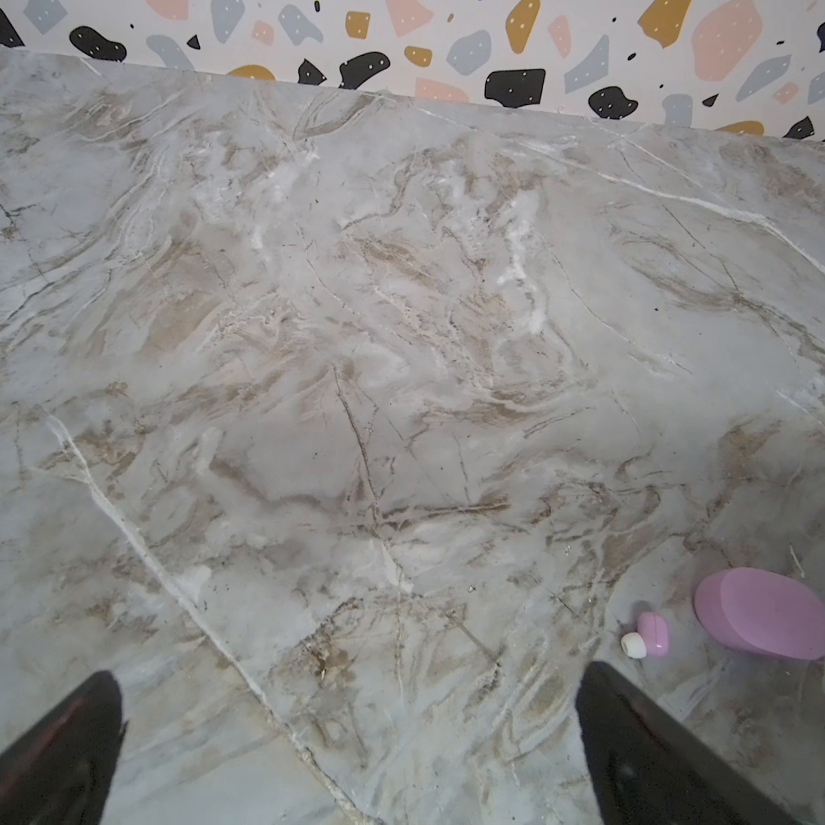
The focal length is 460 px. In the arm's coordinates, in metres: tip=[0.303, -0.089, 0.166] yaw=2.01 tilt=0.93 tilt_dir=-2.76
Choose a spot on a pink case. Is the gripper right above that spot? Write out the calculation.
Pink case: at (757, 608)
Going straight down, the gripper lands at: (319, 689)
Gap right in the image ≈ 0.229 m
Gap up in the image ≈ 0.033 m
Image right, in the arm's axes = (cos(yaw), sin(yaw)) = (cos(2.01), sin(2.01)) = (-0.425, 0.905)
Image up, in the arm's axes = (-sin(yaw), cos(yaw)) = (-0.905, -0.425)
Move = gap right · image right + gap up · image up = 0.229 · (-0.425, 0.905) + 0.033 · (-0.905, -0.425) = (-0.127, 0.193) m
Target = tip + move = (0.303, -0.089) + (-0.127, 0.193) = (0.176, 0.104) m
Length of the move = √((-0.127)² + 0.193²) = 0.231 m
Lined up (within 0.02 m)? 0.231 ≥ 0.02, so no
